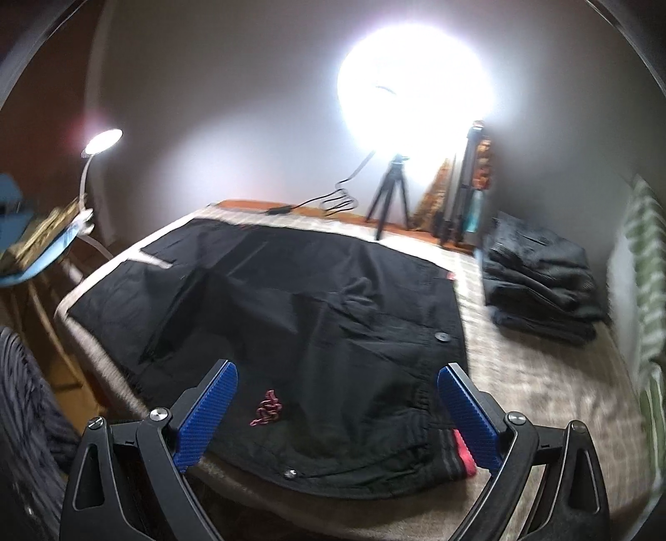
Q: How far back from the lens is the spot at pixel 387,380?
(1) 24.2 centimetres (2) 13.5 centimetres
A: (1)
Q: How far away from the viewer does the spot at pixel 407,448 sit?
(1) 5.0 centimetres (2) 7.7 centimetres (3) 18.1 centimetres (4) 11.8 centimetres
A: (3)
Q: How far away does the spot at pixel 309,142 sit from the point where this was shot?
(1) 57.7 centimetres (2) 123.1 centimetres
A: (1)
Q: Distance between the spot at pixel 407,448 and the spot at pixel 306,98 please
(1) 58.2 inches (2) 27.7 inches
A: (2)
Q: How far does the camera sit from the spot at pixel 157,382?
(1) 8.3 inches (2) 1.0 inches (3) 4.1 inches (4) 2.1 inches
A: (1)
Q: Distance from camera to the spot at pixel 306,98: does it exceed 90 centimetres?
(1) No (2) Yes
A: (1)
